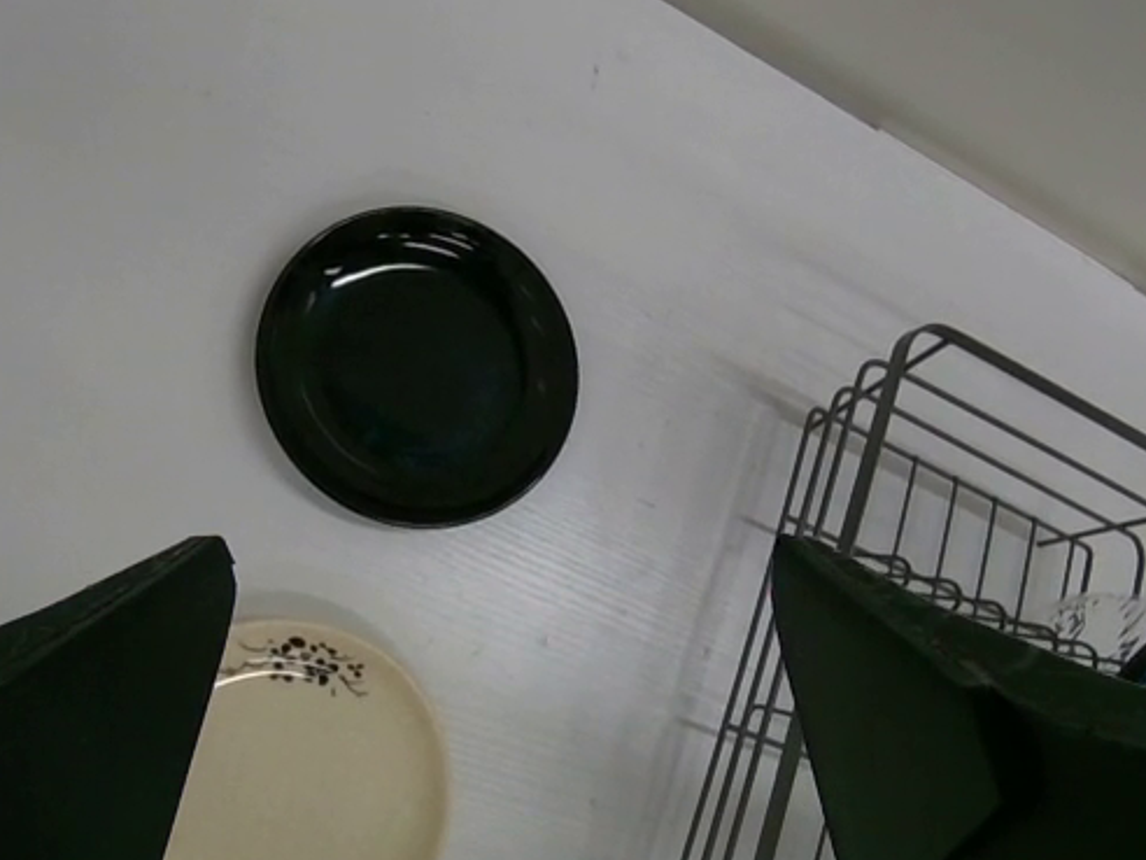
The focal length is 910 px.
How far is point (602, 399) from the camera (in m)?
0.47
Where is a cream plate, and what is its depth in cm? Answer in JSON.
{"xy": [315, 793], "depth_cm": 39.0}
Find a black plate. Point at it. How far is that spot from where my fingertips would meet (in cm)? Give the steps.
Where the fingertips would meet: pixel (494, 555), depth ≈ 14.9 cm
Black plate: pixel (415, 364), depth ≈ 42.8 cm
Forward = object depth - fingertip depth = 42.8 - 14.9 = 27.9 cm
Right of the fingertips ≈ -4.8 cm
Down from the fingertips ≈ -5.9 cm
Straight-line distance = sqrt(forward^2 + right^2 + down^2) = sqrt(27.9^2 + (-4.8)^2 + (-5.9)^2) = 28.9 cm
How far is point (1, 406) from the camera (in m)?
0.37
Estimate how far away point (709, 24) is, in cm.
51.9
